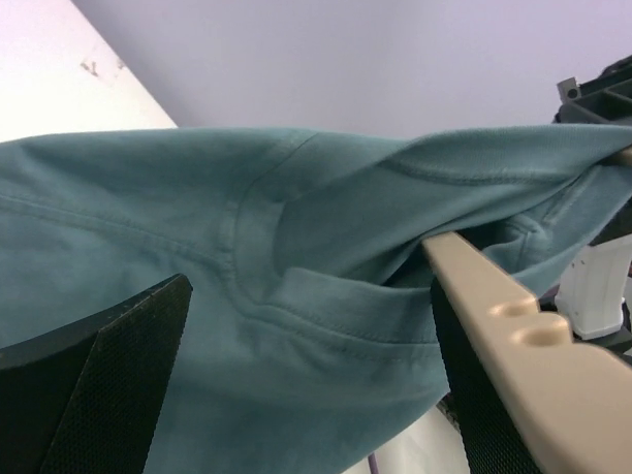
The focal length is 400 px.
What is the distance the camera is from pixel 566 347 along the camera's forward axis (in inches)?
2.71

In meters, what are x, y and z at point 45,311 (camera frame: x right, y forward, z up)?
(-0.114, 0.172, -0.031)

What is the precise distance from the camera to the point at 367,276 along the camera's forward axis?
0.146m

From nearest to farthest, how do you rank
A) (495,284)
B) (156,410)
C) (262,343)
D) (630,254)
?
(495,284) < (156,410) < (262,343) < (630,254)

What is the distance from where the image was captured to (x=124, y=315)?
0.106m

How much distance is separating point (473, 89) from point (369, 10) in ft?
0.683

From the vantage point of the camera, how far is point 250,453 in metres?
0.168

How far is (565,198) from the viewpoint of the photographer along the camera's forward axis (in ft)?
0.443

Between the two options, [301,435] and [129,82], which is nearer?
[301,435]

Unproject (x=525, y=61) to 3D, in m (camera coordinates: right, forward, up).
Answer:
(0.329, 0.619, 0.276)

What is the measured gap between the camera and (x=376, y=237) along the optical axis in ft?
0.464

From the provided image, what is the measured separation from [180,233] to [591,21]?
0.709 metres

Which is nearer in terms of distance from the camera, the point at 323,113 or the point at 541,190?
the point at 541,190

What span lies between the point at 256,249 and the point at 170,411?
7.7 centimetres

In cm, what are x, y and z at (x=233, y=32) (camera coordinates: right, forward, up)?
(-13.5, 66.3, 33.6)

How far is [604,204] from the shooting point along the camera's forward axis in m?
0.132

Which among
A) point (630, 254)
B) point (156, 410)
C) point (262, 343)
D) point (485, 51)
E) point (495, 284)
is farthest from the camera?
point (485, 51)

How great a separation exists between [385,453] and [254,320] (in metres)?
0.576

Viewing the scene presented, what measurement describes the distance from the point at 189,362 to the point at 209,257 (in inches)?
1.65

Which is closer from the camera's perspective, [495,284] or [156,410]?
[495,284]

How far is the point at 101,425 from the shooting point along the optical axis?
3.70 inches

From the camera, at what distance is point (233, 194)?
156 millimetres

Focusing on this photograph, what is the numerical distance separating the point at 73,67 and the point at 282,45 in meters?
0.306
